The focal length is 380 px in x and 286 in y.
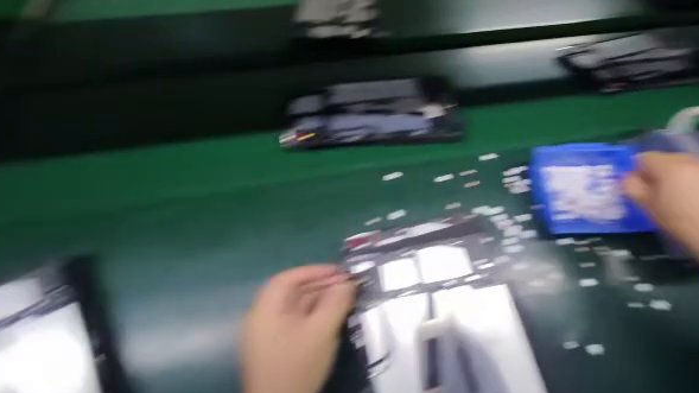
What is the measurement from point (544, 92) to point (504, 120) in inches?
4.09

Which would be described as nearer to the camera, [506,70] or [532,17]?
[506,70]

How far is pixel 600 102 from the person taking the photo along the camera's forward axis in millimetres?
490

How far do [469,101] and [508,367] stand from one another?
0.427m

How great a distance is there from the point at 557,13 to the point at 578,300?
1214 millimetres

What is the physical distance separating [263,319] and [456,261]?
7.06 inches

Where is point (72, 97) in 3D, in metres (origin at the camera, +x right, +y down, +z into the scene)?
(-0.447, -0.227, 0.729)

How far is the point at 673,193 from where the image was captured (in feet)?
0.864

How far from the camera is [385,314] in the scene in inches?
15.21

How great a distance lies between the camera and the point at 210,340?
1.560 feet

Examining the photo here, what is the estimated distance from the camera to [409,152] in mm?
523

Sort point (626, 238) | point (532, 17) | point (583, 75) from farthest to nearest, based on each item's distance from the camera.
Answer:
point (532, 17) → point (583, 75) → point (626, 238)

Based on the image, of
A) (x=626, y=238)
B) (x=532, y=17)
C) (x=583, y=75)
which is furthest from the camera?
(x=532, y=17)

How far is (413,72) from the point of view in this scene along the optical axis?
62.9 cm

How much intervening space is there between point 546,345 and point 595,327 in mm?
59

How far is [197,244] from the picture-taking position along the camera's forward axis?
0.528m

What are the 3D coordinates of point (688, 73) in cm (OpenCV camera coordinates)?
(55.9, -26.2, 48.2)

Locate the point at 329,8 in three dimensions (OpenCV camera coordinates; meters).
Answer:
(-0.044, -0.464, 0.668)

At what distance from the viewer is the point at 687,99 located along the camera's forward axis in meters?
0.459

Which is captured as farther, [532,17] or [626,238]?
[532,17]

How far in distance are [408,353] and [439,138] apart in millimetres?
329

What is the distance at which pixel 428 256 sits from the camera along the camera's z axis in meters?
0.404
